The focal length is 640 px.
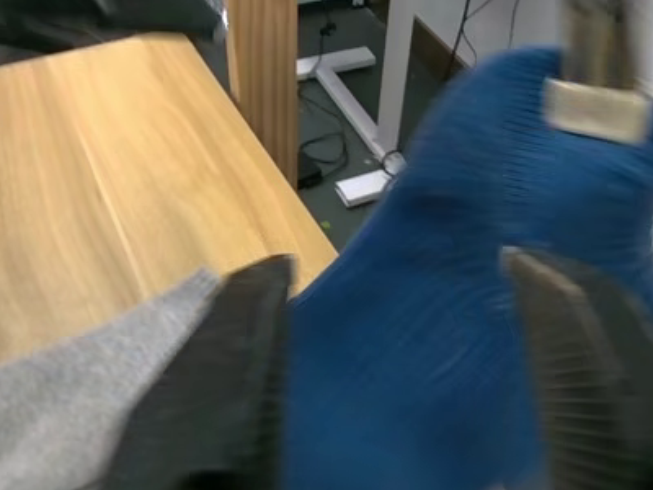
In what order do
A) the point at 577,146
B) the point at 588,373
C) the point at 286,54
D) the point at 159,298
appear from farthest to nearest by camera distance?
the point at 286,54
the point at 159,298
the point at 577,146
the point at 588,373

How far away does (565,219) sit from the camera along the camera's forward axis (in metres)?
0.143

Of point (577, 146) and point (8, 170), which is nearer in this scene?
point (577, 146)

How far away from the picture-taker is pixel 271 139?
479 millimetres

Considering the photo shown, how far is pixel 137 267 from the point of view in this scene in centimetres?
34.6

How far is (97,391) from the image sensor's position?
0.928 feet

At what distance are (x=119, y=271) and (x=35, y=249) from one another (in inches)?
2.09

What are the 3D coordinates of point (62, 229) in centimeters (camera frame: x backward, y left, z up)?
(-36.5, 14.9, 0.9)

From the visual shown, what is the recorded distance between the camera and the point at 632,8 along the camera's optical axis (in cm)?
12.2

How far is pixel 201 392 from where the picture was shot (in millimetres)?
69

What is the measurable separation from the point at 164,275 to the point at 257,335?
0.910 feet

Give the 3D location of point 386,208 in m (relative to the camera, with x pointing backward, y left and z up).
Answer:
(-0.170, -0.016, 0.010)

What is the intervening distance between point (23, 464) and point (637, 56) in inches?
10.10

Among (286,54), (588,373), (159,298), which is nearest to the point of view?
(588,373)

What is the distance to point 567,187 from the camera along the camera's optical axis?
14.1 centimetres

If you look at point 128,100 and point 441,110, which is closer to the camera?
point 441,110

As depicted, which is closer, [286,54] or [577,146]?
[577,146]

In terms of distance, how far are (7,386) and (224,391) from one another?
25.7 centimetres

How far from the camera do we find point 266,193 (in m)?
0.386

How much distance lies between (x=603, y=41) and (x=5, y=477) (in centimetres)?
25.5

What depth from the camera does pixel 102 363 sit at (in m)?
0.294

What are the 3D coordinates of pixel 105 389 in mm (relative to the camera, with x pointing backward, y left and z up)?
(-283, 96, -62)

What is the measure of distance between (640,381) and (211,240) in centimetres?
30.9
